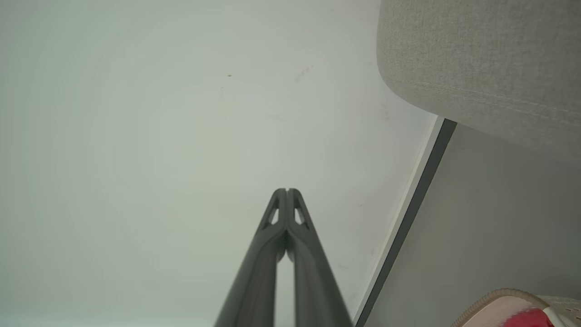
For this photo, is the surface at (70, 123) or the seat seen at (481, 63) closer to the camera?
seat seen at (481, 63)
What's the as-the-crow-flies distance from the seat seen at (481, 63) to the surface at (400, 255) in centimetres?
76.3
From this vantage point, how far off is the surface at (79, 203) in centimetres?
61.9
Give the depth of the surface at (400, 255) relative to the camera. Answer in centimetres.
78.9
distance camera the surface at (393, 252)
Answer in centimetres.
77.4
distance from camera to the surface at (350, 169) in centimetres?
62.0
which one closer to camera, the surface at (453, 162) or the surface at (133, 54)?
surface at (133, 54)
